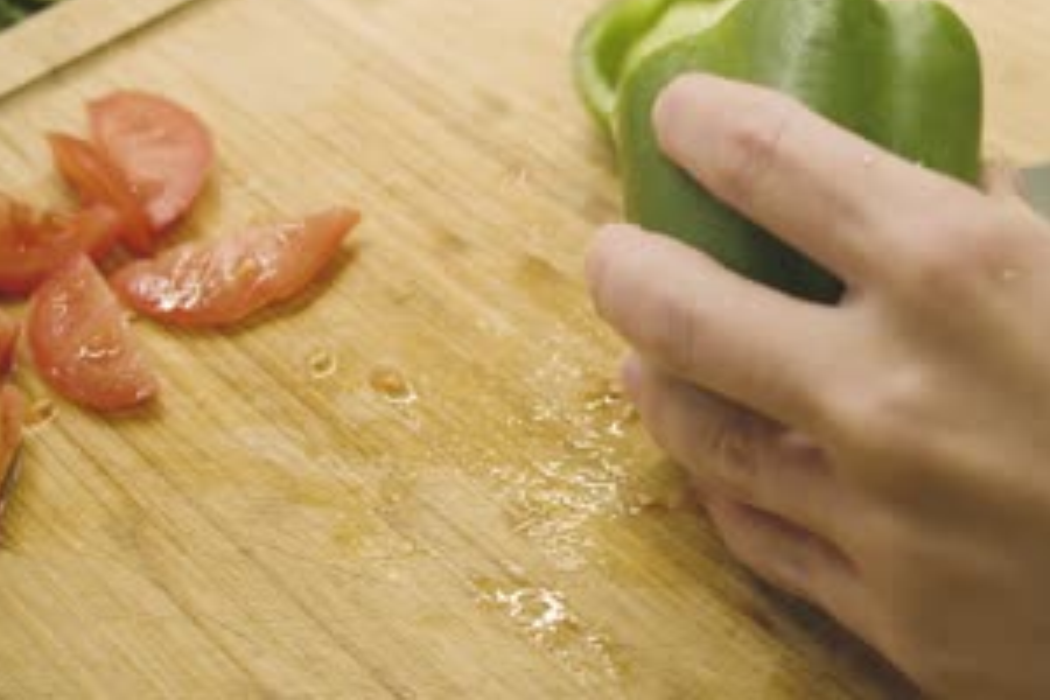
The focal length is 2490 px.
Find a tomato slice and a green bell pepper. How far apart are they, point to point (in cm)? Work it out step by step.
Tomato slice: pixel (232, 271), depth ≈ 61.7 cm
Green bell pepper: pixel (792, 57), depth ≈ 57.0 cm
Gap in the image plane ≈ 14.7 cm
Depth gap = 61.7 - 57.0 = 4.7 cm
Distance = √(gap in the image plane² + depth gap²) = √(14.7² + 4.7²) = 15.4 cm
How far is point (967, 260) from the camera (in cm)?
47.9
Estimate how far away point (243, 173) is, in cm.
64.9
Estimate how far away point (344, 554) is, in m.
0.572
